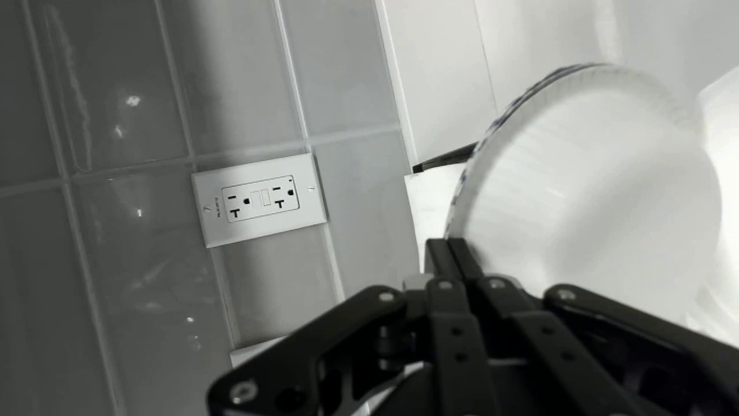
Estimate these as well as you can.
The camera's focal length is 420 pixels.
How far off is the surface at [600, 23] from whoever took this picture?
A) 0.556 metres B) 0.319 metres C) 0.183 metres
B) 0.319 metres
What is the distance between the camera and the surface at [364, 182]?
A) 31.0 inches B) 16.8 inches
B) 16.8 inches
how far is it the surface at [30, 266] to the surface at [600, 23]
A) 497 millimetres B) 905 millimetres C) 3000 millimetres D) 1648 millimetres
A) 497 millimetres
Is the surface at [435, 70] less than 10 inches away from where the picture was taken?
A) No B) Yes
A) No
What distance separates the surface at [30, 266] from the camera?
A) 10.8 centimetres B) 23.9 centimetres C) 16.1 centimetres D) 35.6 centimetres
D) 35.6 centimetres
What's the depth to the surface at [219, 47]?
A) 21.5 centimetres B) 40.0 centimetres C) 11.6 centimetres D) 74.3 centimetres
B) 40.0 centimetres
